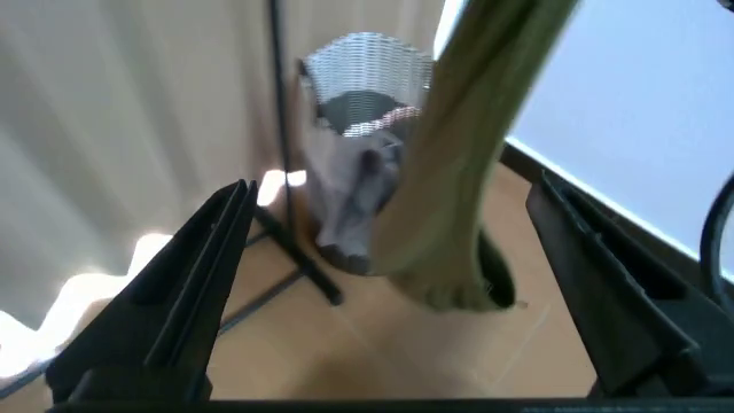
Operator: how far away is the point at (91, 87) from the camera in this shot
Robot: roughly 0.616 m
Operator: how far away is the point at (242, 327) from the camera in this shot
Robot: roughly 0.883 m
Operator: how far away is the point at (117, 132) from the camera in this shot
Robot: roughly 0.690 m
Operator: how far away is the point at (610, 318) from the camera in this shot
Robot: roughly 0.136 m
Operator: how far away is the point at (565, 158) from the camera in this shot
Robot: roughly 1.258 m
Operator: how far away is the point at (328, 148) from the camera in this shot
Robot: roughly 0.661 m
